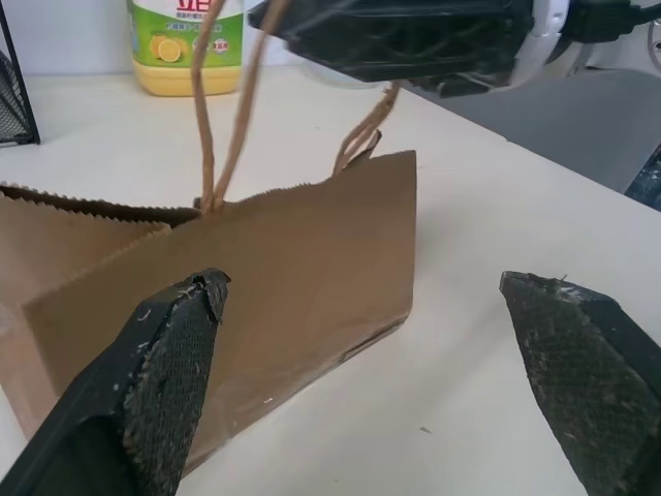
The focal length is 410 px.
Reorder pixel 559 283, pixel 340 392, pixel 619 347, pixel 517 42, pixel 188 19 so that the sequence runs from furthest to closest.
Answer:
pixel 188 19 → pixel 340 392 → pixel 517 42 → pixel 559 283 → pixel 619 347

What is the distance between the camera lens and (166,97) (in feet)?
1.746

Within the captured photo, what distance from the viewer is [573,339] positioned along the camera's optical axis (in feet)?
0.243

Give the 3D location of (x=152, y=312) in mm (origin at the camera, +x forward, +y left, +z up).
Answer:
(74, 32, -11)

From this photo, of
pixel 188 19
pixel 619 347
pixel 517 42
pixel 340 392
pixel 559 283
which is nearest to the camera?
pixel 619 347

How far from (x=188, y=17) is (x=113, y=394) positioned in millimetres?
537

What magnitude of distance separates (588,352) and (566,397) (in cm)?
1.2

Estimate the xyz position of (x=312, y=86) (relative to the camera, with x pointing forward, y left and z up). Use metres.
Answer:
(0.667, 0.030, 0.270)

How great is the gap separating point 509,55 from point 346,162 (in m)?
0.079

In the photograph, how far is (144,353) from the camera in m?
0.064

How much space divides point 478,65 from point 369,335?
170mm

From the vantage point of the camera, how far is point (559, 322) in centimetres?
7.8

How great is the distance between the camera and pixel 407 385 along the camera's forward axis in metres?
0.247

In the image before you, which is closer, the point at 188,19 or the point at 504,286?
the point at 504,286

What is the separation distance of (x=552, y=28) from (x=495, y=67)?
0.023m

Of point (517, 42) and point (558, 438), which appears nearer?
point (558, 438)

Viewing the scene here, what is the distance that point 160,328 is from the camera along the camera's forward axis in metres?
0.070

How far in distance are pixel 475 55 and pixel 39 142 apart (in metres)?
0.417

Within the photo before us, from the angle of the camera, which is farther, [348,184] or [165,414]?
[348,184]

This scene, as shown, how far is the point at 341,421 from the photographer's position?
0.224 m

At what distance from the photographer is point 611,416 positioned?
6.5 centimetres

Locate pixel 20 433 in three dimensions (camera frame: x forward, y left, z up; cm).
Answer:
(19.0, 14.6, -8.6)

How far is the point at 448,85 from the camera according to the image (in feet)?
0.530
